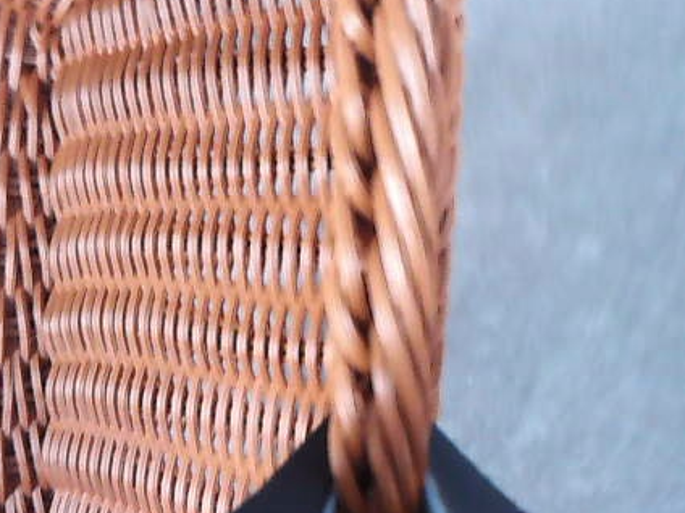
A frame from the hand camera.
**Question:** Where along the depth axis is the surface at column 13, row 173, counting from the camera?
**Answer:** 0.235 m or so.

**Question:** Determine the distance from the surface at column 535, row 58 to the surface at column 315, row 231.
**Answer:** Approximately 0.235 m.

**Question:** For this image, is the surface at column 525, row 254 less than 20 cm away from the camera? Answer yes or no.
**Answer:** No.

